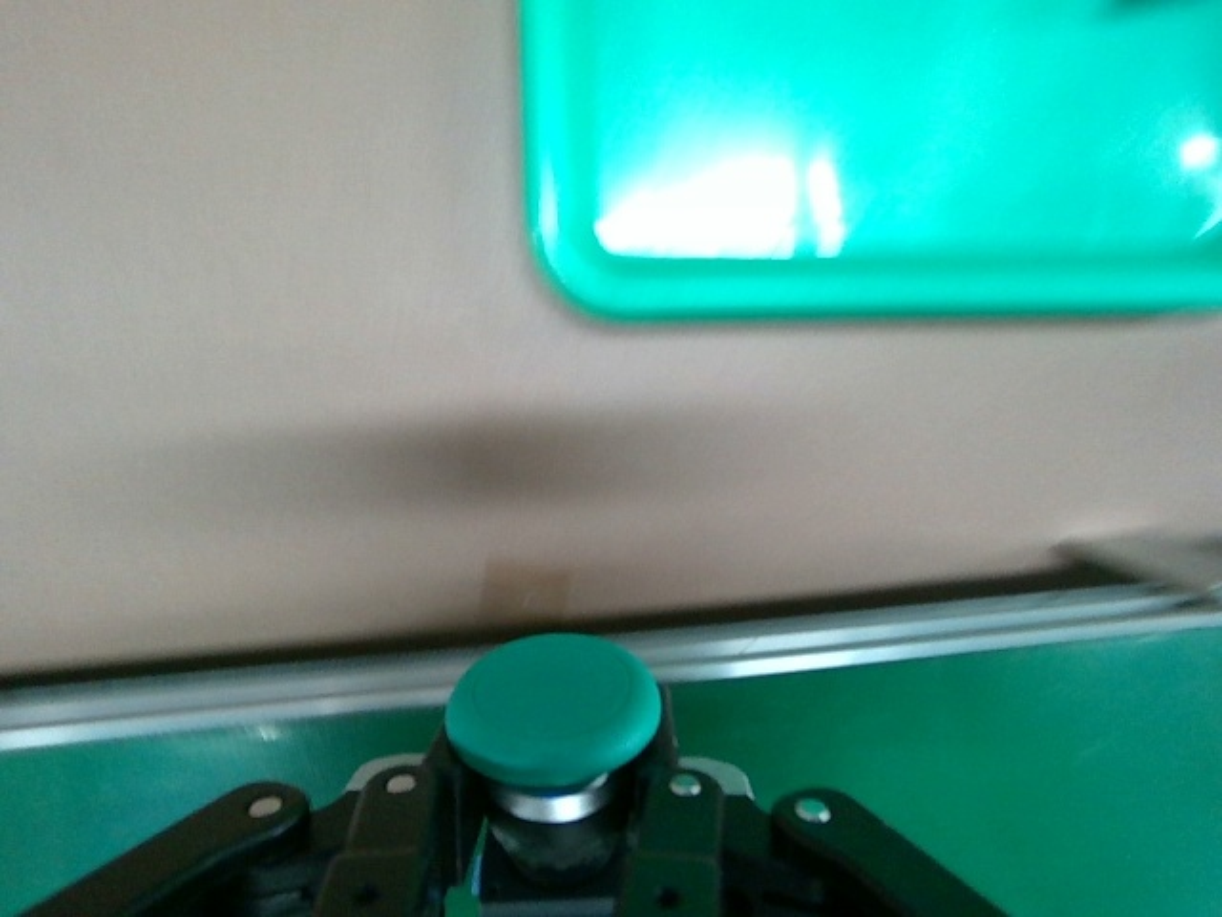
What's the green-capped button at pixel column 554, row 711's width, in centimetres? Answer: That'd be about 4 centimetres.
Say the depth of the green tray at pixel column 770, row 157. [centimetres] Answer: I'd say 23 centimetres.
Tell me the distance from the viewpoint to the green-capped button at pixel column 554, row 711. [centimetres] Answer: The camera is 12 centimetres from the green-capped button at pixel column 554, row 711.
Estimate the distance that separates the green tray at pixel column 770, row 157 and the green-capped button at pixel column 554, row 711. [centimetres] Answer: Close to 18 centimetres.
